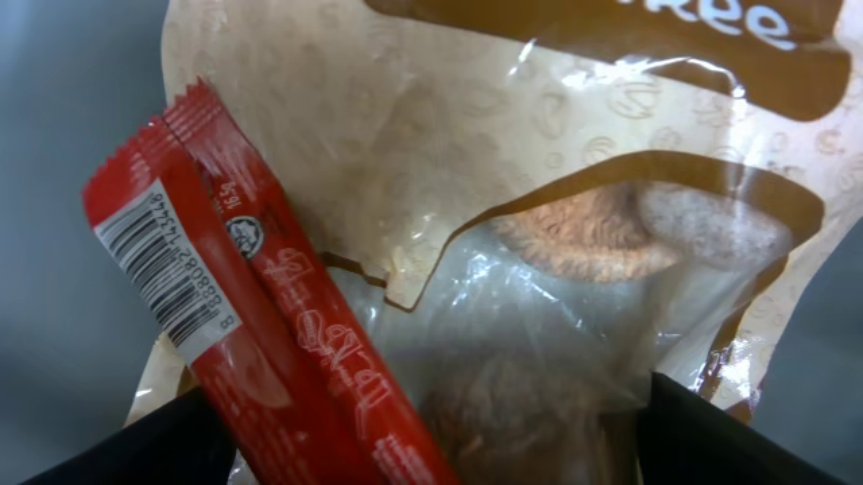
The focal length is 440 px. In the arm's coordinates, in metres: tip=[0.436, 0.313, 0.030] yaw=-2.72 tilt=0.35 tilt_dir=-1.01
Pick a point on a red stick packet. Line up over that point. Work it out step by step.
Red stick packet: pixel (149, 206)
Going straight down, the gripper lands at: (428, 398)
Gap right in the image ≈ -0.043 m
Gap up in the image ≈ 0.041 m
Image right, in the arm's axes = (cos(yaw), sin(yaw)) = (cos(-2.72), sin(-2.72)) = (-0.912, -0.409)
Image up, in the arm's axes = (-sin(yaw), cos(yaw)) = (0.409, -0.912)
Move = gap right × image right + gap up × image up = -0.043 × (-0.912, -0.409) + 0.041 × (0.409, -0.912) = (0.056, -0.020) m
Target = tip + move = (0.436, 0.313) + (0.056, -0.020) = (0.492, 0.293) m
Distance to move = √(0.056² + (-0.020)²) = 0.059 m
Already lined up (within 0.02 m)? 0.059 ≥ 0.02, so no
